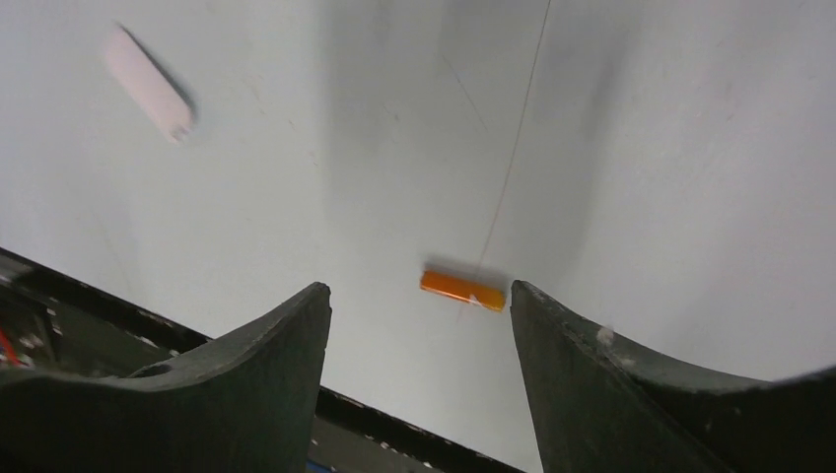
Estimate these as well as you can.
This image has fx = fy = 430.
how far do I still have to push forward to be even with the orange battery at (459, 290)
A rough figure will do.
Moving straight along its axis, the tool tip reaches the level of the orange battery at (459, 290) after 4 cm.
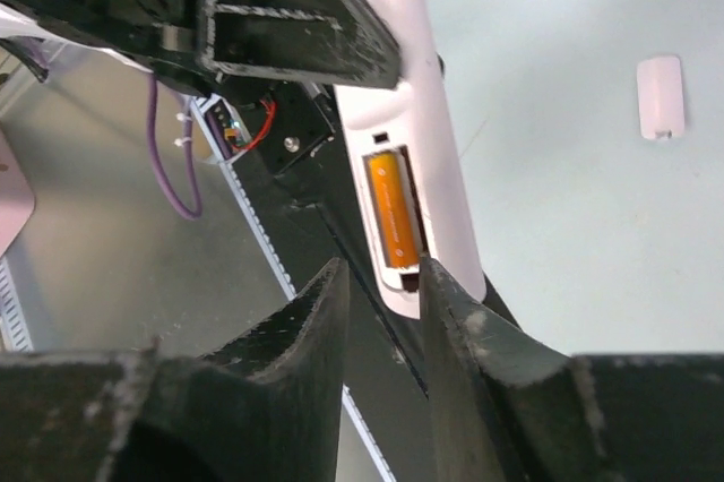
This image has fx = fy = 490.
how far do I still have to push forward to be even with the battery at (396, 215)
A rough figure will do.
Moving straight along its axis, the tool tip reaches the level of the battery at (396, 215) after 4 cm.
